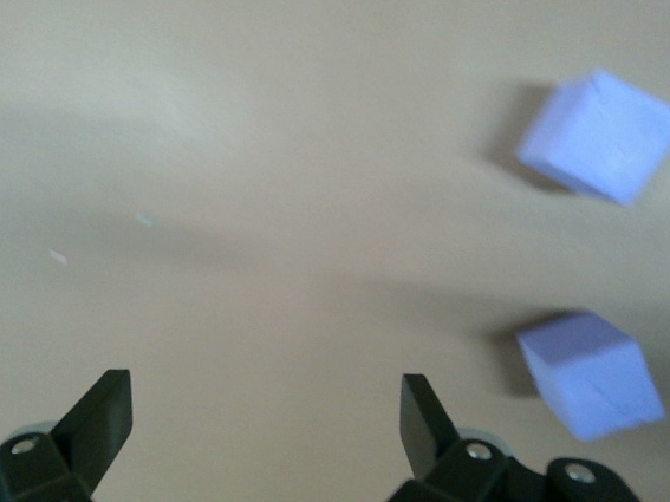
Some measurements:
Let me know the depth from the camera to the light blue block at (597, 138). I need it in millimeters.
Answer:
Around 285 mm
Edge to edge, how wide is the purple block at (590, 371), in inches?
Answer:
Around 3.0 in
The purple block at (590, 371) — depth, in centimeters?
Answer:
Around 30.8 cm
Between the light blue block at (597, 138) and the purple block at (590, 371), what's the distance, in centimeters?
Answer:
Around 15.6 cm
